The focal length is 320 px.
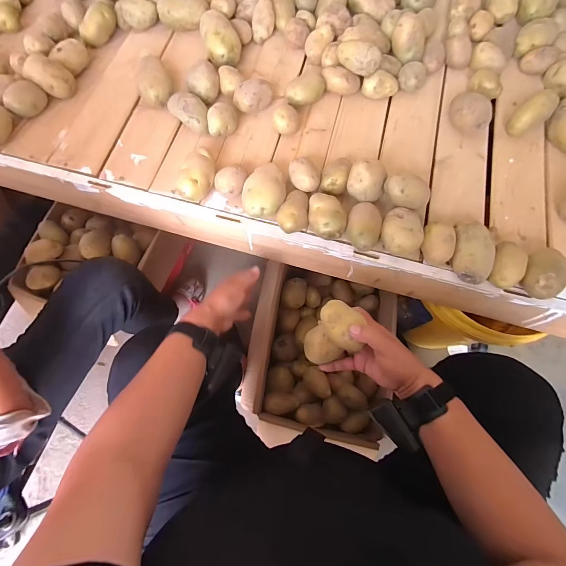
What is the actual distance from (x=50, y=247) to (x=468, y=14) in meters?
1.039

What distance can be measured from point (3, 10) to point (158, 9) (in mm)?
347

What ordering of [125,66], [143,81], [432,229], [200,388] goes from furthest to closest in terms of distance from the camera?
[125,66] → [143,81] → [432,229] → [200,388]

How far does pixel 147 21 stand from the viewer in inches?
27.38

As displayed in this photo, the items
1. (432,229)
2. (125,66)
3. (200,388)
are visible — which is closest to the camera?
(200,388)

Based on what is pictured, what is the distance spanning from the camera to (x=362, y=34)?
67.2cm

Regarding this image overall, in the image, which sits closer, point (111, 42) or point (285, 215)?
point (285, 215)

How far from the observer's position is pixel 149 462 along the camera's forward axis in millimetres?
324

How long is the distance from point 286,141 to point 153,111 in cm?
27.0

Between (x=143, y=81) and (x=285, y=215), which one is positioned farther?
(x=143, y=81)

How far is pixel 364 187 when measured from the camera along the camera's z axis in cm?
52.1

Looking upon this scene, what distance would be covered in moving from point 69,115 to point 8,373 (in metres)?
0.517

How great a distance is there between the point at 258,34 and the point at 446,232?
0.589 metres

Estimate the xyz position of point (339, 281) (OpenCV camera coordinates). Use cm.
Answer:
(14.8, -0.3, 85.6)

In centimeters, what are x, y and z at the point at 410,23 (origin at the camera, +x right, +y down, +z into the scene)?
(25.0, -50.8, 63.5)

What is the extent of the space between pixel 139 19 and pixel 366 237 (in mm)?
677

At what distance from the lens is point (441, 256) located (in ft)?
1.694

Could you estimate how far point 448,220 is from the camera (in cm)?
57.2

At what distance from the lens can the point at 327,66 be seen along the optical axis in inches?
25.98

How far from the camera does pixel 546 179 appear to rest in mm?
606

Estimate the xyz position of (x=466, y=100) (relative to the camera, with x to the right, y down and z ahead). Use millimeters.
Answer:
(340, -338, 603)

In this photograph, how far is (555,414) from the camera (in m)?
0.456

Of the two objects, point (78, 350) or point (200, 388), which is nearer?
point (200, 388)
